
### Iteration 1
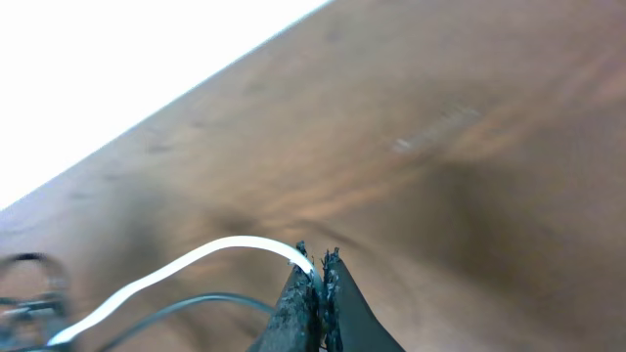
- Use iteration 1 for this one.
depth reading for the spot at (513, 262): 226 mm

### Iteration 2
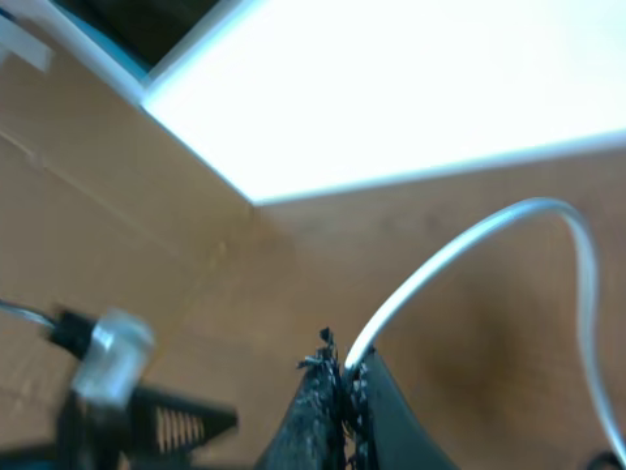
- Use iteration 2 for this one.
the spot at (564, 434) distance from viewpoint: 340 mm
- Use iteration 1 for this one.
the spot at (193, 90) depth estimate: 540 mm
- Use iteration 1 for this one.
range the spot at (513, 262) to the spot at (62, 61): 619 mm
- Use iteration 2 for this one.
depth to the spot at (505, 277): 467 mm
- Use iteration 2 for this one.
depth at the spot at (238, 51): 688 mm
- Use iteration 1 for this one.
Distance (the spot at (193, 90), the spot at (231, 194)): 251 mm
